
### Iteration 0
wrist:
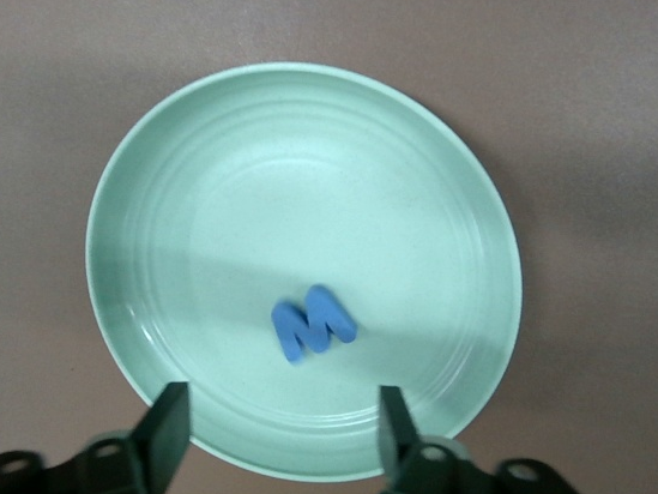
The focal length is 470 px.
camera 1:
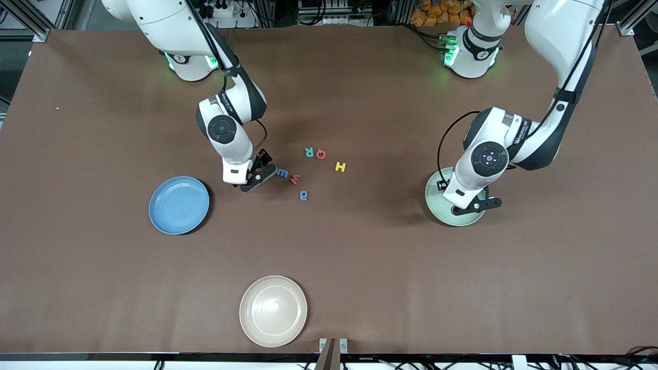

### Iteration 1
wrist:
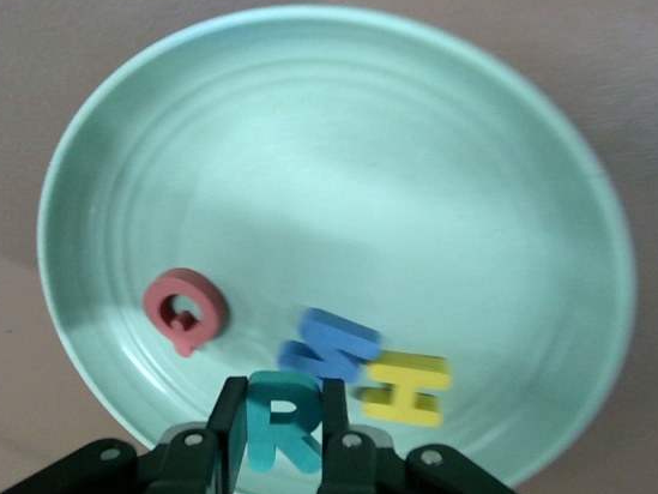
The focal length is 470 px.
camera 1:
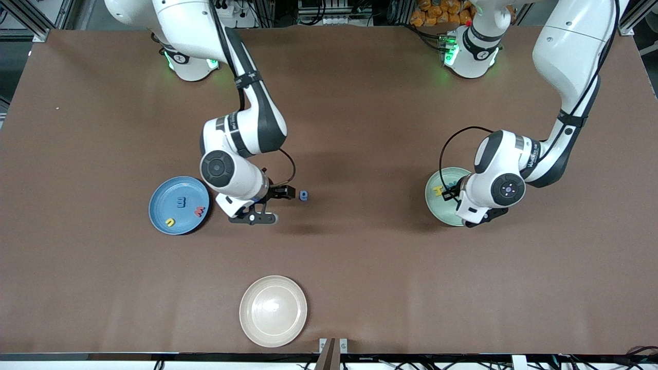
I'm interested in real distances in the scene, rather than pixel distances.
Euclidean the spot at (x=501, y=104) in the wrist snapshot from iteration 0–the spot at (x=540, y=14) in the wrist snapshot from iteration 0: 1.4 in
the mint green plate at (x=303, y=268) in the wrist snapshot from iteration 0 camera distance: 8.9 in
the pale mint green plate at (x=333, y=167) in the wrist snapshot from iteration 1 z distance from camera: 6.2 in
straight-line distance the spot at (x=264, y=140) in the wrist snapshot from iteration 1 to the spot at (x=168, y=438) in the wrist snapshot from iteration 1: 3.8 in
